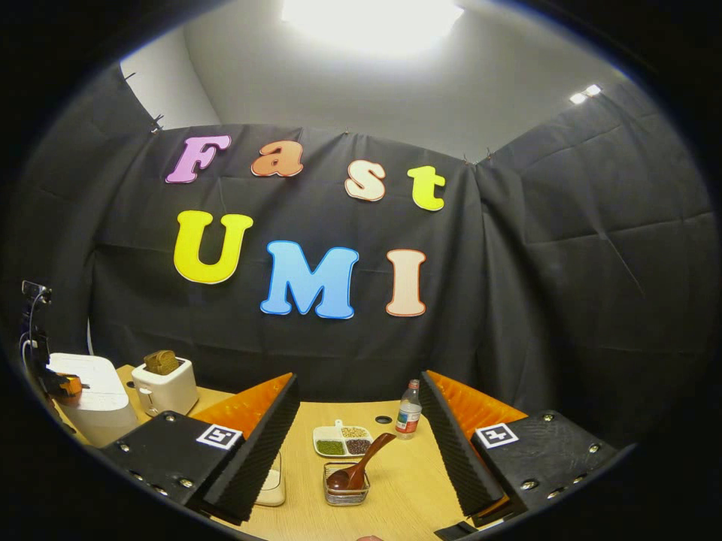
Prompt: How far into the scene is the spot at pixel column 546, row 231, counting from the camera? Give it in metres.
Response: 0.68 m

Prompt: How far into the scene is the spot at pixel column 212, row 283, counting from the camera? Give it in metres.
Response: 0.78 m

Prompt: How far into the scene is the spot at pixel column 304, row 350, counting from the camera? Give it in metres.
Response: 0.82 m

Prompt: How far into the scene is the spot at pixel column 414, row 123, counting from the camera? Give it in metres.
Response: 1.86 m

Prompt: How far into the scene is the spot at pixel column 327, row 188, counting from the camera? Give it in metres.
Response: 0.96 m

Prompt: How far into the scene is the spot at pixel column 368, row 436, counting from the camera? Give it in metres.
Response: 0.51 m

